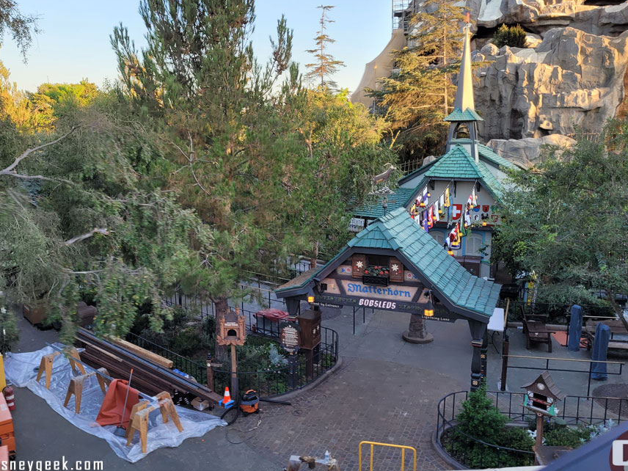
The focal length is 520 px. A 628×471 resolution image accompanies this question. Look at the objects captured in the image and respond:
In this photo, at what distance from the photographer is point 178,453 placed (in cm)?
1125

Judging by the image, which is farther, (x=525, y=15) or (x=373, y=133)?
(x=525, y=15)

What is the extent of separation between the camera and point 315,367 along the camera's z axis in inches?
610

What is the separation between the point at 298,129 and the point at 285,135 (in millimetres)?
846

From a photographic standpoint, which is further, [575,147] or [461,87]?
[461,87]

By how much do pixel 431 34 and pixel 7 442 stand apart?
149 ft

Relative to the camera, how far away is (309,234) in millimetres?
15126

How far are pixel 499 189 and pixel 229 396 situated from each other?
1408 cm

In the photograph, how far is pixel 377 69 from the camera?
77.5 meters

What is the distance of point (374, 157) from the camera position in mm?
22837

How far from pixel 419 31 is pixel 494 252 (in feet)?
113

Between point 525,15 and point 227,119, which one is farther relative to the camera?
point 525,15

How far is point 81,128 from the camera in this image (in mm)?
10964

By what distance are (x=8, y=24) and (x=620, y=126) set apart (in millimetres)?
14544

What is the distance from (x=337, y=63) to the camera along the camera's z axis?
6830cm

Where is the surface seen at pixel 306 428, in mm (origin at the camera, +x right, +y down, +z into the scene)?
(-187, 4599, 12439)

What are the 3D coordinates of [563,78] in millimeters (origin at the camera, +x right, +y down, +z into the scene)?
(19843, -12461, 41388)

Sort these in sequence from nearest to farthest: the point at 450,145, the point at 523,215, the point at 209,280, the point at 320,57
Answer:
the point at 209,280, the point at 523,215, the point at 450,145, the point at 320,57

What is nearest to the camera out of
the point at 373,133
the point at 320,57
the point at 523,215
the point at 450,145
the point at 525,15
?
the point at 523,215

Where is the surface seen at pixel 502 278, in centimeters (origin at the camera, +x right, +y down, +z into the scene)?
(906, 205, 2512)

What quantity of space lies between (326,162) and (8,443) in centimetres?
1265

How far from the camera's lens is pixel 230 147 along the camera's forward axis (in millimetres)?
14057

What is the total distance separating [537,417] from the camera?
392 inches
